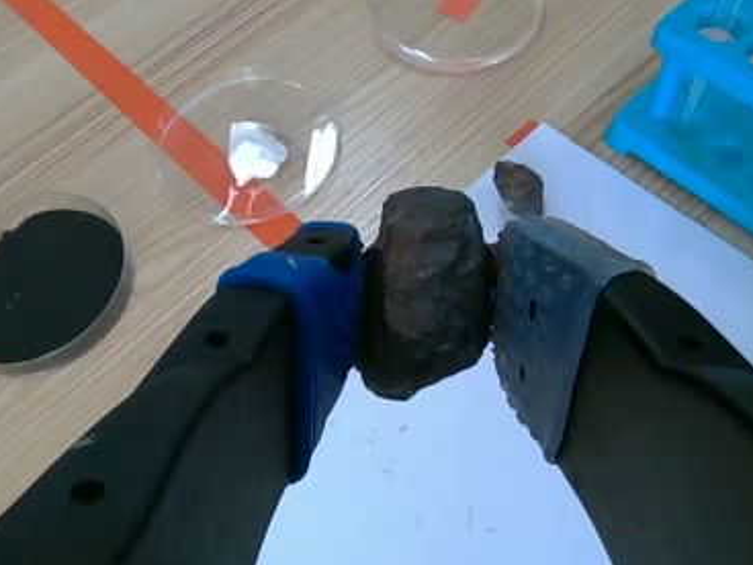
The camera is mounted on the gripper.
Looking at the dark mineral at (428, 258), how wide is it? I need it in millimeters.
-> 20 millimeters.
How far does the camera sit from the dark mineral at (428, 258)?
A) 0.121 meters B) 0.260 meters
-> A
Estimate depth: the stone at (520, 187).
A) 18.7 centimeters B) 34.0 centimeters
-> B
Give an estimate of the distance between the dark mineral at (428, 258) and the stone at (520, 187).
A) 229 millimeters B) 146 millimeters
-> A
